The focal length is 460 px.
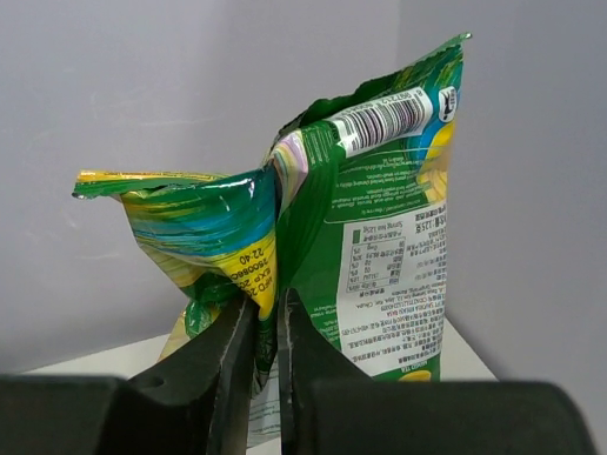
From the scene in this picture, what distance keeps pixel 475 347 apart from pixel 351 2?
50.7 centimetres

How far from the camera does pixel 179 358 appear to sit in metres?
0.087

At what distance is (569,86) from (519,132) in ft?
0.253

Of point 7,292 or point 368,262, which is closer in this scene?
point 368,262

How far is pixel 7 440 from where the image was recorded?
30 millimetres

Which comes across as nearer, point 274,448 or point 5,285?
point 274,448

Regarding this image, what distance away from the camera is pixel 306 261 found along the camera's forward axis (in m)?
0.142

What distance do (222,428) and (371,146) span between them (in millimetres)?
89

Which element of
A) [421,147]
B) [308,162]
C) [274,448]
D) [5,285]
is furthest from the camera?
[5,285]

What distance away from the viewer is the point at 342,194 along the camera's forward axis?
0.140 metres

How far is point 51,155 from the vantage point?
58.0cm

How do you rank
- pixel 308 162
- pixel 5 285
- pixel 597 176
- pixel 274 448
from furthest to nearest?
1. pixel 5 285
2. pixel 274 448
3. pixel 597 176
4. pixel 308 162

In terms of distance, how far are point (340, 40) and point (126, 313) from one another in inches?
20.84

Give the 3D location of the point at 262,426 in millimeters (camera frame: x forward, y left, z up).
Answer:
(139, 13, -61)

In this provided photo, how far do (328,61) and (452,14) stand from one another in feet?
0.561

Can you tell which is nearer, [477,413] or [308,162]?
[477,413]

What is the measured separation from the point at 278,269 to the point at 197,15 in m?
0.515

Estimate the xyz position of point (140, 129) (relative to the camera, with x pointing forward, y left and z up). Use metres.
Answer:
(0.602, 0.214, 0.128)

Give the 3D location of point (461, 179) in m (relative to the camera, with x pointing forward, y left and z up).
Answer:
(0.605, -0.204, 0.062)

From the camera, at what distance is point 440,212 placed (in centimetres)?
15.8

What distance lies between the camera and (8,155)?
56.3cm

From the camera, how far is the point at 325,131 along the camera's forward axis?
0.131m

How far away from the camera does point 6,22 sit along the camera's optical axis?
496mm
